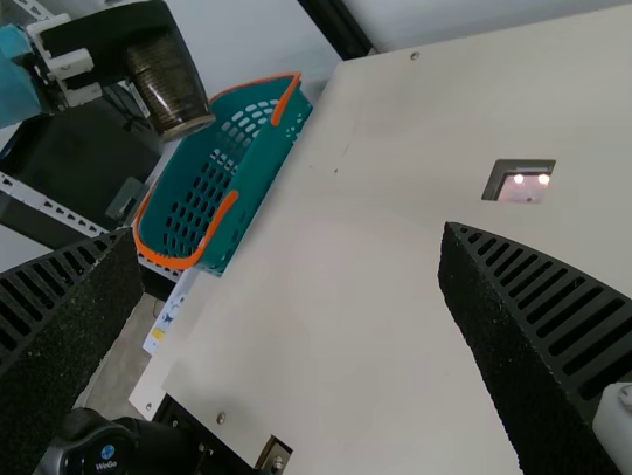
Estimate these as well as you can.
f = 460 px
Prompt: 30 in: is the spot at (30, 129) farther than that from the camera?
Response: Yes

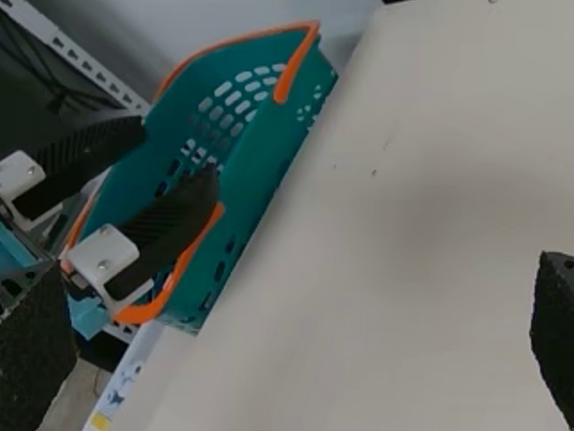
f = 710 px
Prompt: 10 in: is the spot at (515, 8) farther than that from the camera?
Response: Yes

